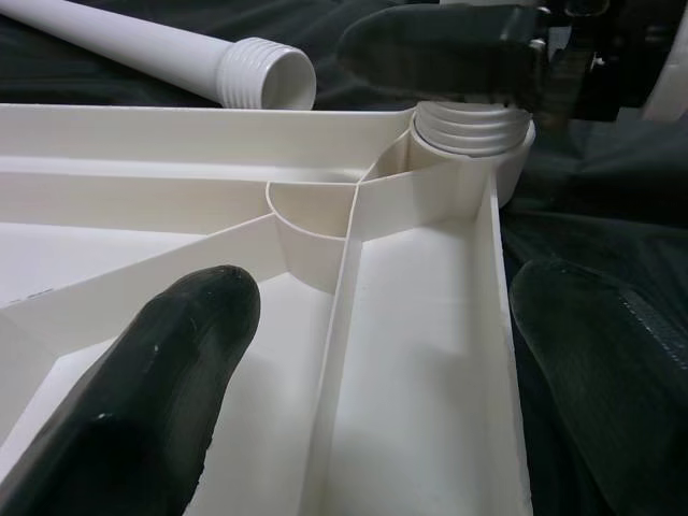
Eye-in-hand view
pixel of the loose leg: (264, 77)
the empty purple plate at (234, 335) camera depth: No empty purple plate in this image.
